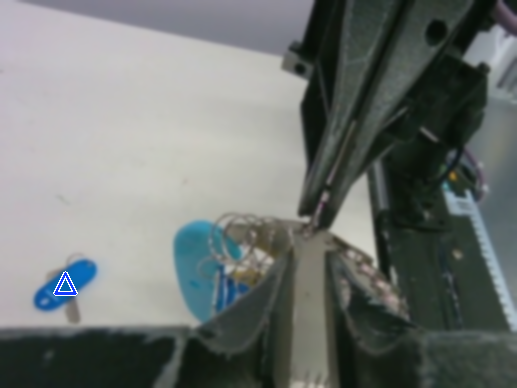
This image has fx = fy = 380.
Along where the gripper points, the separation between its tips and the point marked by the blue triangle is 6 cm.
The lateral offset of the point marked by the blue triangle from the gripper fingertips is 19 cm to the left.
